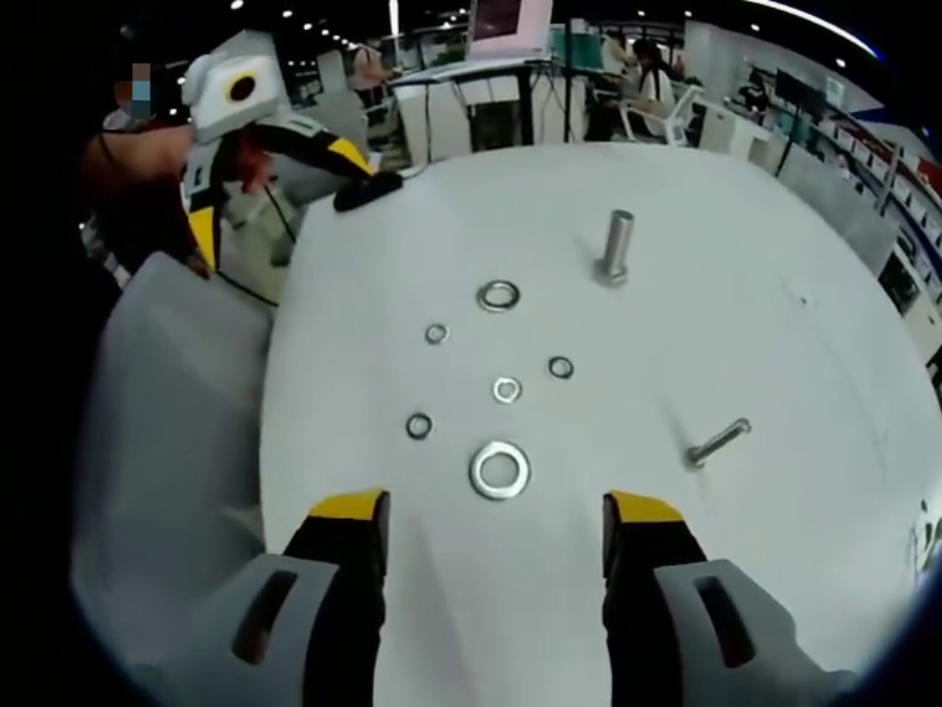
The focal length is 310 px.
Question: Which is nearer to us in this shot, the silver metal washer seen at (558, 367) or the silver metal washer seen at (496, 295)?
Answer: The silver metal washer seen at (558, 367) is nearer.

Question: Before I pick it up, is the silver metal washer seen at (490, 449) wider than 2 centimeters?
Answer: yes

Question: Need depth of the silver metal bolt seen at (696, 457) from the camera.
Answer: I'd estimate 15.7 centimeters.

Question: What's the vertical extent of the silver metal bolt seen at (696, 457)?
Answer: Its top is 5.7 centimeters up.

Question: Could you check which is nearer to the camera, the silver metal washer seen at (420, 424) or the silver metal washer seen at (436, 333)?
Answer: The silver metal washer seen at (420, 424).

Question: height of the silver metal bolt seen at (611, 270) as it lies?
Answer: It's 6.6 centimeters tall.

